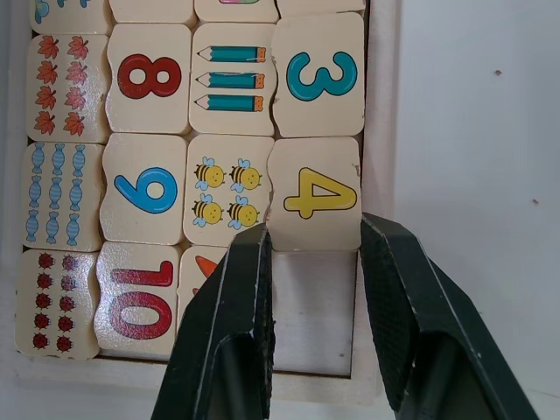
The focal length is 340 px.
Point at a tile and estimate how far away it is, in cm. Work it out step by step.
Position in the image: (318, 50)
Opposite edges: (279, 75), (364, 74)
Apparent size = √((364 − 279)² + (75 − 74)²) = 85 px
Physical size ≈ 2.5 cm
Distance = focal length × physical size / apparent size = 340 × 2.5 / 85 = 10.0 cm
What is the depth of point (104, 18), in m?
0.110
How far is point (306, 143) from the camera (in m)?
0.101
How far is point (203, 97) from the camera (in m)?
0.107
